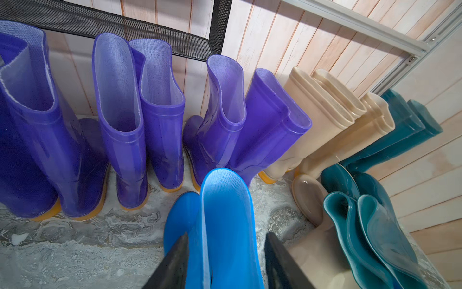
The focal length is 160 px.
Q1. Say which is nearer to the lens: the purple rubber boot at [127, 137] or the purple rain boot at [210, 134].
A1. Measured from the camera, the closer of the purple rubber boot at [127, 137] and the purple rain boot at [210, 134] is the purple rubber boot.

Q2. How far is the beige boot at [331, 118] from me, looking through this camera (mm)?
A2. The estimated depth of the beige boot at [331, 118] from the camera is 297 millimetres.

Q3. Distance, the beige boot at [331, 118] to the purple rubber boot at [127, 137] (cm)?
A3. The distance separating the beige boot at [331, 118] and the purple rubber boot at [127, 137] is roughly 32 centimetres.

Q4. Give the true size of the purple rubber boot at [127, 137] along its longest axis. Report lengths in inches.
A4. At full length, the purple rubber boot at [127, 137] measures close to 11 inches.

